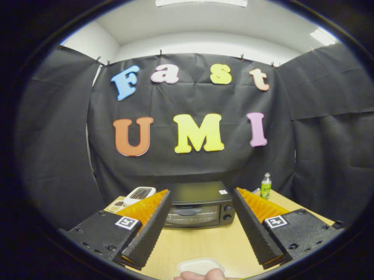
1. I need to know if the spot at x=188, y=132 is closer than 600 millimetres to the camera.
No
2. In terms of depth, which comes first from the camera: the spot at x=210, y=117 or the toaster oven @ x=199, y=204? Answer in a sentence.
Looking at the spot at x=210, y=117 and the toaster oven @ x=199, y=204, what sits nearer the lens is the toaster oven @ x=199, y=204.
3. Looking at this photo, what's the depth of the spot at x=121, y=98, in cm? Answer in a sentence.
Seen from the camera, the spot at x=121, y=98 lies at a depth of 83.7 centimetres.
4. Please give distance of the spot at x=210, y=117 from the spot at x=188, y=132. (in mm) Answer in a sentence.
The direct distance between the spot at x=210, y=117 and the spot at x=188, y=132 works out to 202 millimetres.
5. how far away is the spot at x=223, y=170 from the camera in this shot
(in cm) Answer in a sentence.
Measured from the camera, the spot at x=223, y=170 is 83.6 centimetres away.
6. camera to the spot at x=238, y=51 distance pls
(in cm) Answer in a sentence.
From the lens, the spot at x=238, y=51 is about 88.5 centimetres away.
